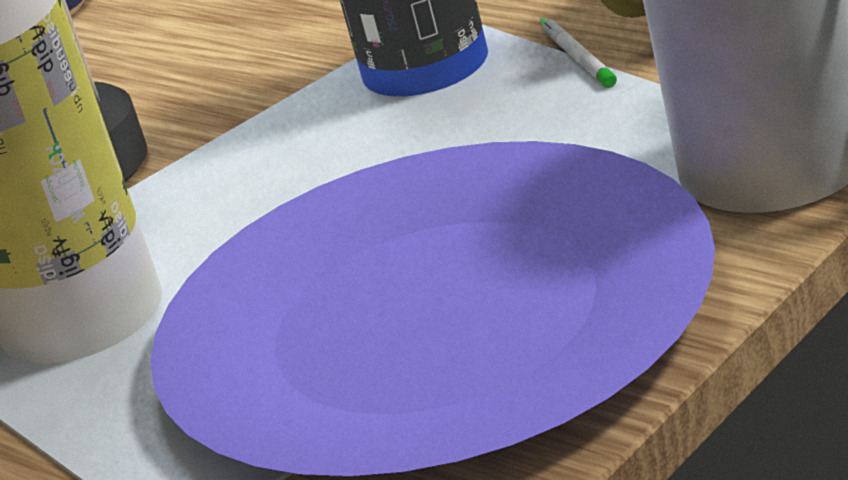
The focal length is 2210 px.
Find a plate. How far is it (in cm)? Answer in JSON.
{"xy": [432, 308], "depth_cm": 92.0}
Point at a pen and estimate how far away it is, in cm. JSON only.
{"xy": [579, 53], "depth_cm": 107.7}
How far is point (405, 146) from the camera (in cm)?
105.3
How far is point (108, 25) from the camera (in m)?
1.261
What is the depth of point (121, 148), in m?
1.082
